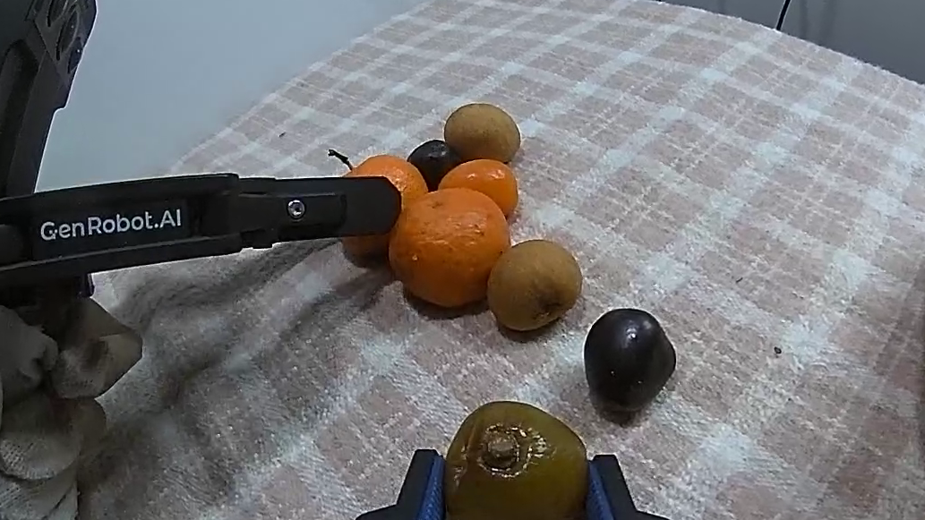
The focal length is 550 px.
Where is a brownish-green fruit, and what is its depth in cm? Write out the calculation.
Location: (516, 485)
Edges: (444, 475), (587, 475)
Span in pixels = 587 - 444 = 143 px
Physical span ≈ 3.0 cm
Distance from the camera = focal length × physical span / span in pixels = 550 × 3.0 / 143 = 11.5 cm
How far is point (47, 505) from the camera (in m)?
0.12
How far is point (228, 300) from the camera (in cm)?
20.1
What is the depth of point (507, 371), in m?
0.15
